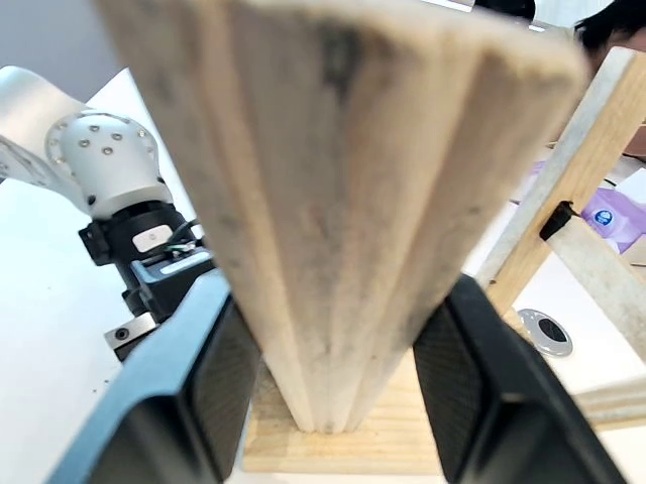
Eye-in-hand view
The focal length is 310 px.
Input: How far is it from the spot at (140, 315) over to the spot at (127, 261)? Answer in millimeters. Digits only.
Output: 36
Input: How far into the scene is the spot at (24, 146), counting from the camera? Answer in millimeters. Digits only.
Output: 181
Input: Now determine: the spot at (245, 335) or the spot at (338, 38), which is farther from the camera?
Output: spot at (245, 335)
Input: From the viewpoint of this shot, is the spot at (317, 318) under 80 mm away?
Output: yes
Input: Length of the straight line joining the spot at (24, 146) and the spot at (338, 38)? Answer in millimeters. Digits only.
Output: 237
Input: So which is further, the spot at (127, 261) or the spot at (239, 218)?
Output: spot at (127, 261)
